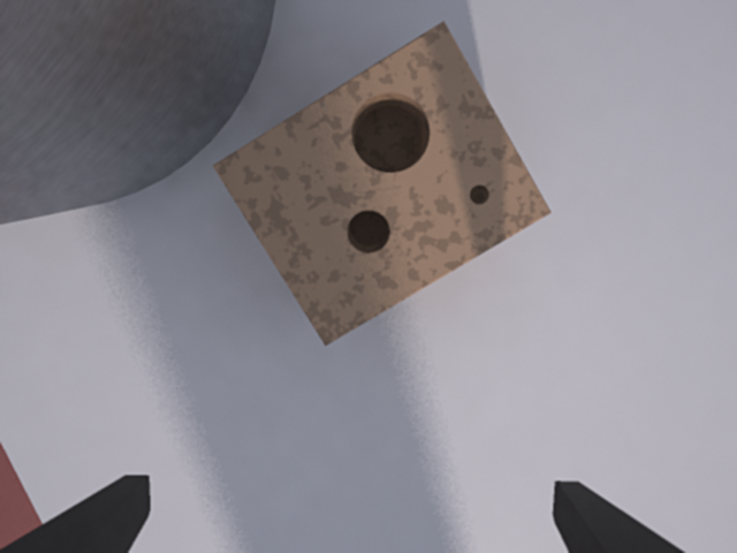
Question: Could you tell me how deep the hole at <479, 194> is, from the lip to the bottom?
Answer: 0.6 cm

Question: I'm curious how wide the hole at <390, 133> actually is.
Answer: 1.9 cm

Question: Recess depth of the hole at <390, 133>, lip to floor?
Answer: 2.8 cm

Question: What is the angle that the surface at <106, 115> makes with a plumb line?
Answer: 2 degrees

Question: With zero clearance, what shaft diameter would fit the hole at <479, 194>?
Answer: 0.5 cm

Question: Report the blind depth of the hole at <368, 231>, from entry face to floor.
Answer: 2.0 cm

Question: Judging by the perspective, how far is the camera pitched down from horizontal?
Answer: 82 degrees

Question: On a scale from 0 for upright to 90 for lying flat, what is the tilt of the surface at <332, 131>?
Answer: 90 degrees

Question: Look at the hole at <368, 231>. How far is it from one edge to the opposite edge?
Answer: 1.1 cm

